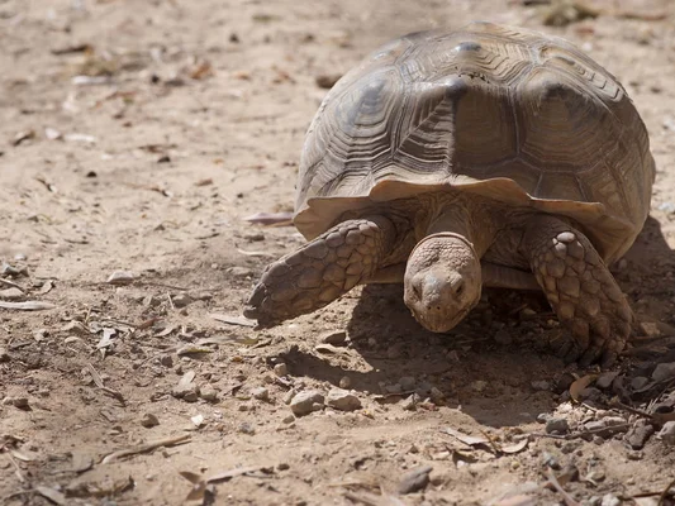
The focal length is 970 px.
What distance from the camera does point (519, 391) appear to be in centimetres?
386

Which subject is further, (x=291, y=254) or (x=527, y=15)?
(x=527, y=15)

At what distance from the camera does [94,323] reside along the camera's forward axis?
4.21m

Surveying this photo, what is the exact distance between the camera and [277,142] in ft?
21.6

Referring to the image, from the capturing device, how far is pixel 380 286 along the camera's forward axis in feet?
15.8

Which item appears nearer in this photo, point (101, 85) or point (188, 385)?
point (188, 385)

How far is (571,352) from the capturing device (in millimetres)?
4133

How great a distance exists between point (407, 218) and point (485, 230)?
36 centimetres

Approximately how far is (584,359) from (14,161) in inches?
154

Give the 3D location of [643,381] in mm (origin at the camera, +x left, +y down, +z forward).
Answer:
(-1195, 501, 3763)

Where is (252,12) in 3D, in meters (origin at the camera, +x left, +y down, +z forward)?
(0.84, -2.38, 9.54)

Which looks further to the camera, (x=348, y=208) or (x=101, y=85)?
(x=101, y=85)

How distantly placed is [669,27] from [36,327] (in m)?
7.07

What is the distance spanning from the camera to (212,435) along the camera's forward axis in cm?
344

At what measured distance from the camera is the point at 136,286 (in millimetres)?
4628

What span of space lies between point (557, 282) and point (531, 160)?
54 centimetres

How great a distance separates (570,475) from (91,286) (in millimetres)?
2457

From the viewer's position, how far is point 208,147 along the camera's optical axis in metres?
6.52

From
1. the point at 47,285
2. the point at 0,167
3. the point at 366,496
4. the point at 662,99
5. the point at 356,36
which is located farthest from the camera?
the point at 356,36

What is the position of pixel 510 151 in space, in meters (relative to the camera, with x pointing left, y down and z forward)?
(-0.74, -0.43, 4.12)

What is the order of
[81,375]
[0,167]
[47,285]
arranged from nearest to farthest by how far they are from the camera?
[81,375]
[47,285]
[0,167]

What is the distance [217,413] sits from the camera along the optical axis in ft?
11.8

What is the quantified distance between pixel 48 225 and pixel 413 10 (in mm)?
5514
